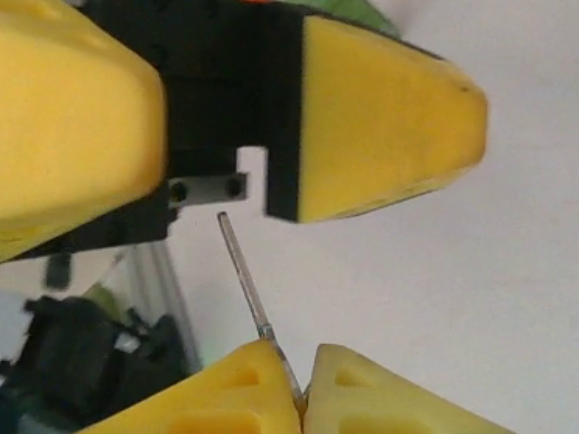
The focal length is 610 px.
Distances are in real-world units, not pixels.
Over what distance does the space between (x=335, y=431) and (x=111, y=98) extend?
0.153ft

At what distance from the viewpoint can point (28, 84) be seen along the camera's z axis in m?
0.073

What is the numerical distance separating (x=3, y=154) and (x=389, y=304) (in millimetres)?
355

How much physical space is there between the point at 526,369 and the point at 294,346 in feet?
0.615

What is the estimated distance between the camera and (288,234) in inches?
21.29

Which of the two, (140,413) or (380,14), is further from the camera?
(380,14)

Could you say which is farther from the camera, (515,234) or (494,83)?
(494,83)

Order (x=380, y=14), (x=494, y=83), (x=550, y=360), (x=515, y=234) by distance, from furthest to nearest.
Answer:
(x=380, y=14) > (x=494, y=83) > (x=515, y=234) > (x=550, y=360)

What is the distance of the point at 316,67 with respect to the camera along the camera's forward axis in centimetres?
14.5

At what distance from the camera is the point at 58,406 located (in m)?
0.459

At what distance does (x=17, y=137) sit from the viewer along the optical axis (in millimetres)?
73

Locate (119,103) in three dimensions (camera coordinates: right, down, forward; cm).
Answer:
(-2.1, -1.4, 7.3)

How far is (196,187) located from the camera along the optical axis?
0.187 meters

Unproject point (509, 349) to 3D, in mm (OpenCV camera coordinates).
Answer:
(116, 69, 326)

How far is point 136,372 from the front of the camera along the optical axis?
20.01 inches

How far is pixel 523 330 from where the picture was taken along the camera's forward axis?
325 mm

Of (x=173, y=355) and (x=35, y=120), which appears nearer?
(x=35, y=120)

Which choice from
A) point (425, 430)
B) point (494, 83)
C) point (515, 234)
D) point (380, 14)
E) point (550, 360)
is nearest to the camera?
point (425, 430)

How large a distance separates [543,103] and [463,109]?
291 mm

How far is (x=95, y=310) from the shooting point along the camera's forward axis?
49.3cm

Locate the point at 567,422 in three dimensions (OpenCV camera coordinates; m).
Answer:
(0.127, 0.094, 0.287)

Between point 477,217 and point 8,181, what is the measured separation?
34.6cm

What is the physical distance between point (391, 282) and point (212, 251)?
0.861 ft
